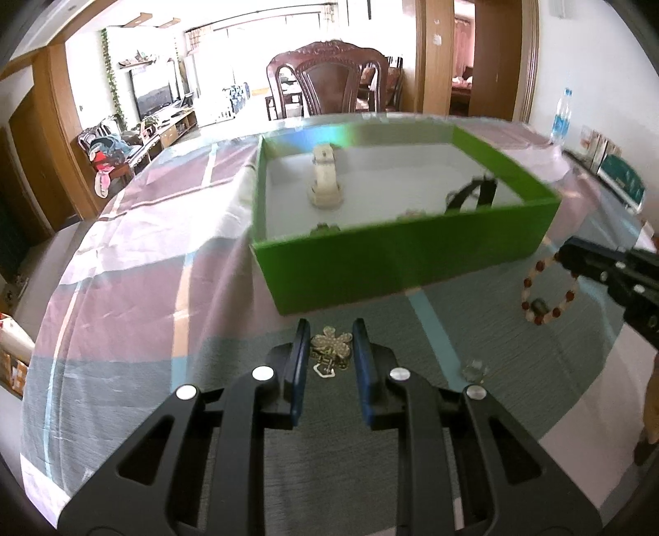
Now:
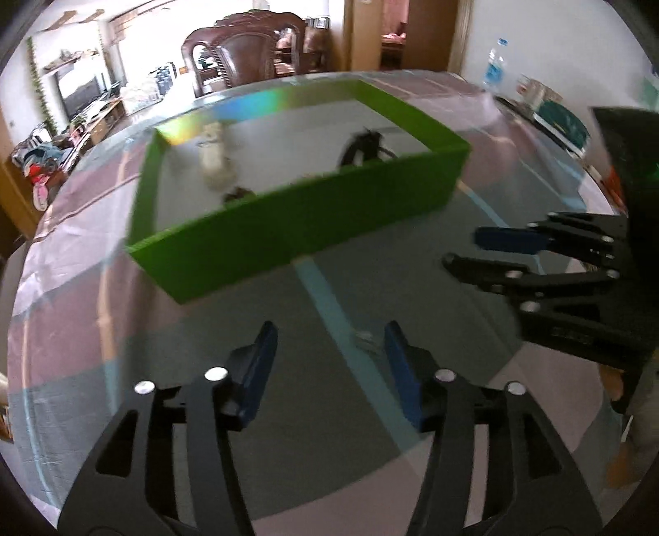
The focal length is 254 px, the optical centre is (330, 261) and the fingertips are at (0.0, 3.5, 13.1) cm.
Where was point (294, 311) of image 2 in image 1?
[406, 338]
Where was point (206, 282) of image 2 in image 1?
[320, 296]
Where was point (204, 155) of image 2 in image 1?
[319, 172]
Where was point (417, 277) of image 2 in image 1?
[513, 319]
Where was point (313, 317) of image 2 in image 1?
[424, 345]
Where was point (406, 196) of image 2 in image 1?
[504, 242]
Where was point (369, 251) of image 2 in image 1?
[472, 290]
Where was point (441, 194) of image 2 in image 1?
[532, 244]
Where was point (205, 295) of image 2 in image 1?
[311, 311]
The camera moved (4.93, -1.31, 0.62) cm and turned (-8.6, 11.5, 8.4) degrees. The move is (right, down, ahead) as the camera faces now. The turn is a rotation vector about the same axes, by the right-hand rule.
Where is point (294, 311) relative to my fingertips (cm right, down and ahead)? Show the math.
Same point in image 1: (406, 338)
Lens distortion: too large to triangulate
Estimated depth ≈ 17.7 cm
Right of the camera = (x - centre x) * depth / focal length = (294 - 330) * 17.7 / 254 = -2.5 cm
Down from the camera = (y - centre y) * depth / focal length = (311 - 261) * 17.7 / 254 = 3.5 cm
Offset = (right, down, depth) - fingertips = (-2.5, 3.5, 17.7) - (0.0, 3.5, 13.1) = (-2.5, 0.0, 4.6) cm
Between the fingers? no
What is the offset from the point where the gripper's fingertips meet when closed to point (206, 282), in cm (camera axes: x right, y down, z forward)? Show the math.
Same point in image 1: (320, 296)
Lens distortion: too large to triangulate
Estimated depth ≈ 16.9 cm
Right of the camera ≈ -9.0 cm
Down from the camera ≈ 1.5 cm
Offset = (right, down, depth) - fingertips = (-9.0, 1.5, 16.9) - (0.0, 3.5, 13.1) = (-9.0, -2.0, 3.8) cm
Between the fingers? no
